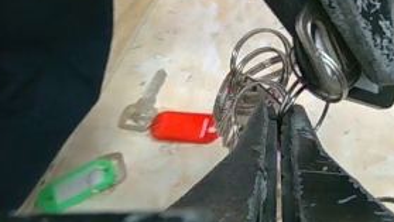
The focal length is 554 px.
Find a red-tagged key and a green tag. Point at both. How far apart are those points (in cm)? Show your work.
Red-tagged key: pixel (182, 126), depth: about 36.0 cm
Green tag: pixel (79, 181), depth: about 34.1 cm
Offset across the image: about 6.9 cm
Depth offset = 36.0 - 34.1 = 1.9 cm
Straight-line distance = sqrt(offset across the image^2 + depth offset^2) = sqrt(6.9^2 + 1.9^2) = 7.2 cm
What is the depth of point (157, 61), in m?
0.408
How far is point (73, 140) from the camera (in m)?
0.367
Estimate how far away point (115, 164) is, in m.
0.348
